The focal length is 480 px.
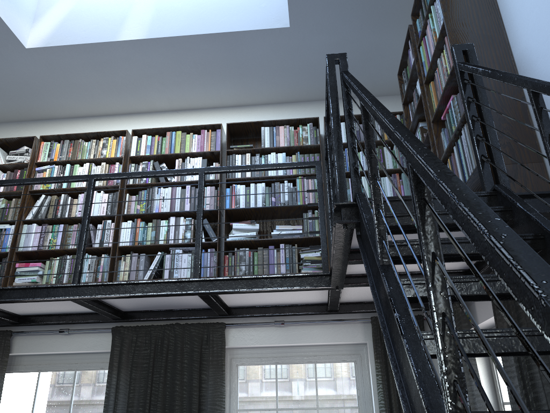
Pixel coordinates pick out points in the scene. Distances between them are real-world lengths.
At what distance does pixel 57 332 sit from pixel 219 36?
2.78m

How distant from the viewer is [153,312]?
13.0 feet

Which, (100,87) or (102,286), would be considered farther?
(100,87)

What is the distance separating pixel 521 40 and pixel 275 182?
2290 millimetres

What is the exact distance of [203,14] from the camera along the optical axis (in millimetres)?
3985

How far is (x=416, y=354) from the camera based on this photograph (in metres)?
1.00

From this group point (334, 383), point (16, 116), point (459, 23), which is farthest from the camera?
point (16, 116)

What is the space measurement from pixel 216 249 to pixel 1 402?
217 centimetres

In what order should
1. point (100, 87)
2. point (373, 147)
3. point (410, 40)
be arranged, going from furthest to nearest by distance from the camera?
1. point (100, 87)
2. point (410, 40)
3. point (373, 147)

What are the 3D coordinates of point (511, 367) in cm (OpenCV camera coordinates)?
(115, 87, 232)

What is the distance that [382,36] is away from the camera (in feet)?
13.0

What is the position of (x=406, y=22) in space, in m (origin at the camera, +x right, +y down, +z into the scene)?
(1.06, -1.32, 3.83)

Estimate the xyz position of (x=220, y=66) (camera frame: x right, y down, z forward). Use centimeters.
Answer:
(-49, -108, 426)

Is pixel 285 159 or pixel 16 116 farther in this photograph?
pixel 16 116

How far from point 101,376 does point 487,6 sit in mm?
3890

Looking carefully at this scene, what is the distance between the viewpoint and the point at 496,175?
2064 millimetres

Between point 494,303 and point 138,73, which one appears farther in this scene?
point 138,73

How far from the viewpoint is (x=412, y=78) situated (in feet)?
11.2

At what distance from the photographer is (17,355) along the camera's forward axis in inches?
160

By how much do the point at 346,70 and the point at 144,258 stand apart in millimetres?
2438

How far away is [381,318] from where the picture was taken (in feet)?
4.73

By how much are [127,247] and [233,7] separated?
7.19 ft

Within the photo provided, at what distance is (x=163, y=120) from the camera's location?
484 centimetres
